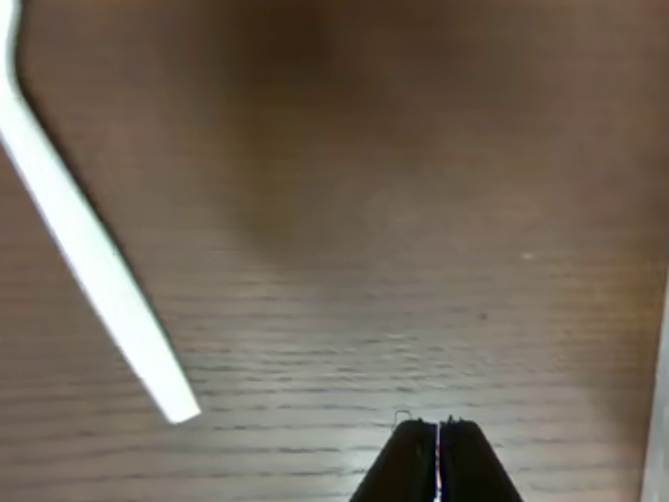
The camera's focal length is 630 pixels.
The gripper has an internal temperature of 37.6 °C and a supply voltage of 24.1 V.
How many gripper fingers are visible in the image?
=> Two gripper fingers
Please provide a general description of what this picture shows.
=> The picture shows a brown wood-grained surface with a slender white object on the left, the dark tips of a gripper at the bottom, and a narrow strip of a pale grey object at the right edge.
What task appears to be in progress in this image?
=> The specific task is unclear, as the gripper is only seen over the surface and is not visibly holding anything.
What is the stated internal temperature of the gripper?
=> 37.6 °C
What's the distance from my viewpoint to the point seen at column 0, row 96? Reply in plain English.
=> 176mm.
